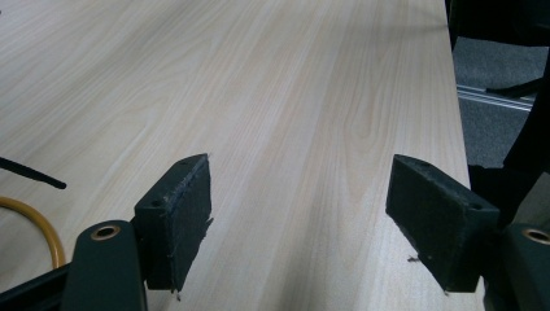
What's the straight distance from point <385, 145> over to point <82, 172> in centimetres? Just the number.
20.9
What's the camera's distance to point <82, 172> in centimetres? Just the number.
18.6
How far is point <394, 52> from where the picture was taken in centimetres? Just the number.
27.3
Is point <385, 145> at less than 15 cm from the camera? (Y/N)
N.
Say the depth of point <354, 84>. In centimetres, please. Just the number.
24.3
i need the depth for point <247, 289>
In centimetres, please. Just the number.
14.1
